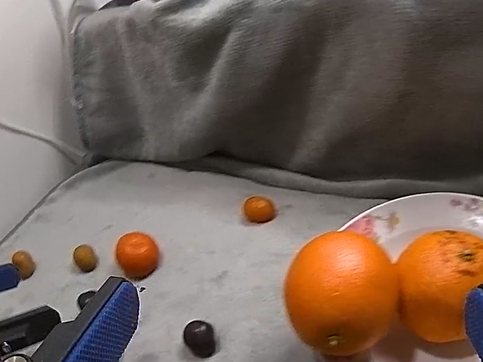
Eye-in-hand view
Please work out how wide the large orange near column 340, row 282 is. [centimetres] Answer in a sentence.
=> The estimated width of the large orange near column 340, row 282 is 6 centimetres.
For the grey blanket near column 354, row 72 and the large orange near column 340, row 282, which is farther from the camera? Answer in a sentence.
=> Ranking the grey blanket near column 354, row 72 and the large orange near column 340, row 282 by depth, the farther comes out as the grey blanket.
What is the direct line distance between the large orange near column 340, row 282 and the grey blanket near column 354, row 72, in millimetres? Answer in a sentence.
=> As the crow flies, the large orange near column 340, row 282 to the grey blanket near column 354, row 72 is 182 millimetres.
